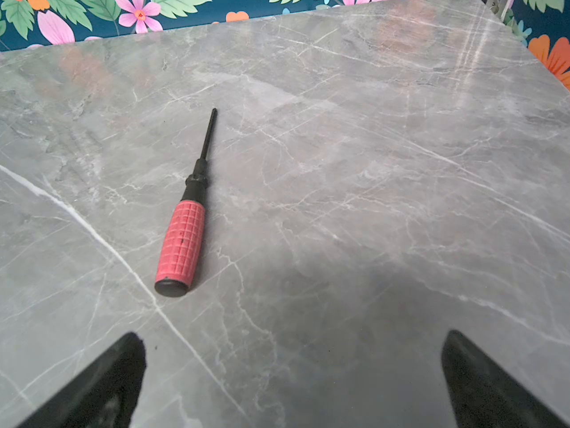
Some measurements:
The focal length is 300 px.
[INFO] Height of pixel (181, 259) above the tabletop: 2.0 cm
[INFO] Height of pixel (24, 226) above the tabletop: 0.0 cm
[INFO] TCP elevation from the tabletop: 7.0 cm
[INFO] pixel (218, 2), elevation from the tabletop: 2.2 cm
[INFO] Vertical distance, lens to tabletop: 17.5 cm
